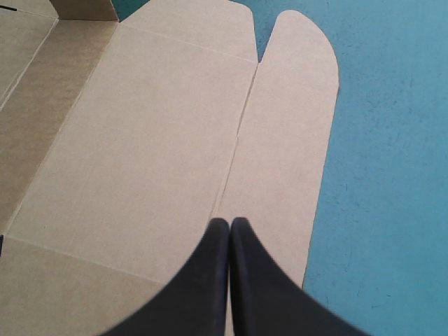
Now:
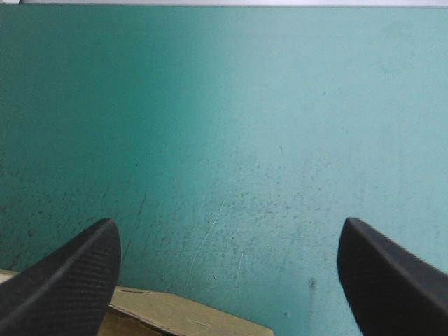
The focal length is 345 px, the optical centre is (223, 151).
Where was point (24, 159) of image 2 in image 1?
out of view
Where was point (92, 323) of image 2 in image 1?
on the gripper
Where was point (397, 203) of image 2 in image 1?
[415, 51]
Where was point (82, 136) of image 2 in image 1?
out of view
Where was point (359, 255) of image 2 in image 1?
on the gripper
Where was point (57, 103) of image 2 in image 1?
out of view
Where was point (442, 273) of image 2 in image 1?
on the gripper
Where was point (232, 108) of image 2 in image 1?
out of view
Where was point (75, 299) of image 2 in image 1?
on the gripper
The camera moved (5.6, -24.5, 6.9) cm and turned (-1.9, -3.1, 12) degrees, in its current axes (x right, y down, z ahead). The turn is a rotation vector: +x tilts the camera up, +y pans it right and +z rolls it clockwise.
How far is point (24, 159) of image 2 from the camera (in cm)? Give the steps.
In image 1: out of view, so can't triangulate
Depth by eye ~ 43.8 cm
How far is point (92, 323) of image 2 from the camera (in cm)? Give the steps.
In image 1: it moves with the camera, so can't triangulate
Depth by eye ~ 10.2 cm
